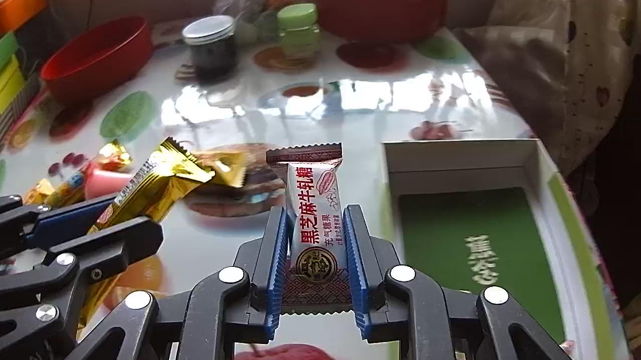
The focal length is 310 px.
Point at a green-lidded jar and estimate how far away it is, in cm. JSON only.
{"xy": [300, 37], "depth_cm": 38.1}
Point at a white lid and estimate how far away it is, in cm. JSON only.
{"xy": [211, 28], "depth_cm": 36.6}
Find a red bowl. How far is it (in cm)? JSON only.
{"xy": [108, 55], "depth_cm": 36.1}
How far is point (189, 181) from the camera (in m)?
0.132
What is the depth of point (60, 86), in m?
0.345
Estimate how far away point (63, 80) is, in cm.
33.9
